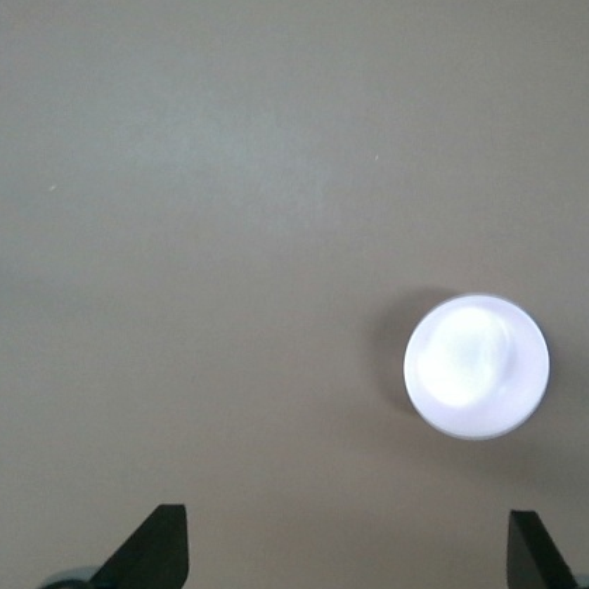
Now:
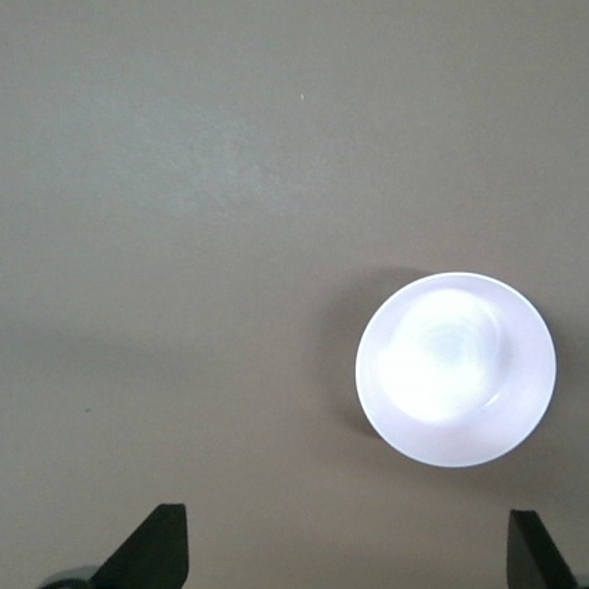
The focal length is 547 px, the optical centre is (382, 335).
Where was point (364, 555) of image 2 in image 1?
[396, 505]
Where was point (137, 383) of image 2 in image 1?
[233, 363]
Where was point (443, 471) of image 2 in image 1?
[460, 444]
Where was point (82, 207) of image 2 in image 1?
[203, 229]
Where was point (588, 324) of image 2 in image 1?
[575, 339]
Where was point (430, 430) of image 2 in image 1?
[453, 411]
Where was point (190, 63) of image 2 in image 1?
[293, 129]
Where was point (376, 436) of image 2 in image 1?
[411, 414]
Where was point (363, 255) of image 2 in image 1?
[411, 278]
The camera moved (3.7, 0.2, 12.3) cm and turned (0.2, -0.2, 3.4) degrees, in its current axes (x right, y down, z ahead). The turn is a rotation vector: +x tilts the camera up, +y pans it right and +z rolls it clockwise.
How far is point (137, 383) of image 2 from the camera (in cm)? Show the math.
In image 1: (233, 363)
Lens distortion: small
With the camera's turn undone = (233, 363) rotated by (-0.2, 0.2, -3.4) degrees = (237, 374)
Disparity in x = 237 − 137 = 100 px
Pixels from centre = 237 − 382 = -145 px
Depth = (focal length × move right − pixels from centre × move ahead) / disparity = (547 × 3.7 − (-145) × 12.3) / 100 = (2023.9 − (-1783.5)) / 100 = 3807.4 / 100 = 38.1 cm
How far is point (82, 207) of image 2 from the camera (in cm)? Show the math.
In image 1: (203, 229)
Lens distortion: small
With the camera's turn undone = (203, 229) rotated by (-0.2, 0.2, -3.4) degrees = (199, 242)
Disparity in x = 199 − 82 = 117 px
Pixels from centre = 199 − 382 = -183 px
Depth = (focal length × move right − pixels from centre × move ahead) / disparity = (547 × 3.7 − (-183) × 12.3) / 117 = (2023.9 − (-2250.9)) / 117 = 4274.8 / 117 = 36.5 cm
